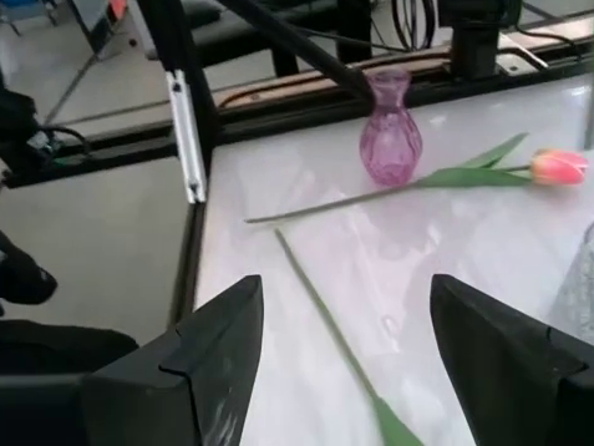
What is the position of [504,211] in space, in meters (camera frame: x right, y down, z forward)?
(0.192, -0.011, 0.362)

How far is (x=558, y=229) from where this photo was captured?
33.4 cm

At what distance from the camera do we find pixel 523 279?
0.31 m

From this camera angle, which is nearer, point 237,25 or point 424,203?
point 424,203

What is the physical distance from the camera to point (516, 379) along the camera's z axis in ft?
0.22

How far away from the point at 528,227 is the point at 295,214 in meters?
0.21

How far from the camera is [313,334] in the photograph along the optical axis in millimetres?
306

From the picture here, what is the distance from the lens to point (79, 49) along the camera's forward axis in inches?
159.07

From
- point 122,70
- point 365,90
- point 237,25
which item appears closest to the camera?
point 365,90

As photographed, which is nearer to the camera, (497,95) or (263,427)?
(263,427)

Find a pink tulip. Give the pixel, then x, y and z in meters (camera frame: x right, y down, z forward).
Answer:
[556, 167], at (0.233, -0.050, 0.351)

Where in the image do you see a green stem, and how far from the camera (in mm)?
(330, 324), 309 mm

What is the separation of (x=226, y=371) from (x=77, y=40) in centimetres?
513.5

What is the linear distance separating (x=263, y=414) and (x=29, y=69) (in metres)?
4.64

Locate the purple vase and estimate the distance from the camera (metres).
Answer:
(390, 130), 0.374 metres

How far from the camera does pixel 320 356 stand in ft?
0.95

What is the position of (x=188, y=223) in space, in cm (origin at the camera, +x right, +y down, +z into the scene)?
(-11.4, 0.1, 42.9)

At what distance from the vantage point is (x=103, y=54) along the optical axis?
12.463 feet

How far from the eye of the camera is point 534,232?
33.8 cm

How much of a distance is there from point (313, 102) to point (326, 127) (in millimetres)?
54
